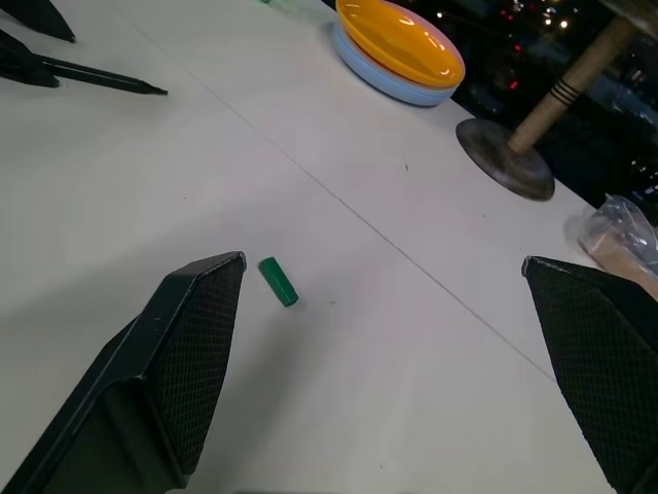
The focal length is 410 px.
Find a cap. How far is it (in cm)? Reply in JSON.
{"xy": [279, 281], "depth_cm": 25.8}
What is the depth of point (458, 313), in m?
0.33
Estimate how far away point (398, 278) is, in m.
0.33
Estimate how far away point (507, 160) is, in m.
0.56
